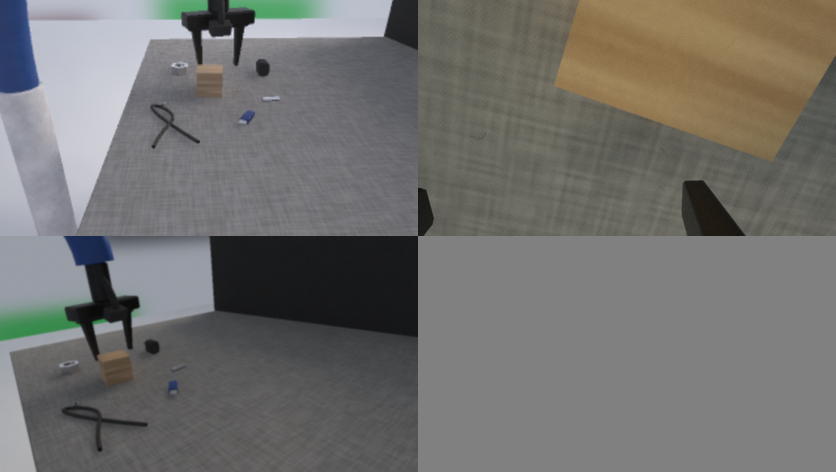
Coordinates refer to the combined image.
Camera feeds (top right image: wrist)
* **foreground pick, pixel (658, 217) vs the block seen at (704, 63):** block seen at (704, 63)
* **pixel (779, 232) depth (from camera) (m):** 0.15
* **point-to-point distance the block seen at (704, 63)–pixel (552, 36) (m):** 0.07
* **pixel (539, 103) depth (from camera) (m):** 0.13
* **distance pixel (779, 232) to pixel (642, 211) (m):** 0.06
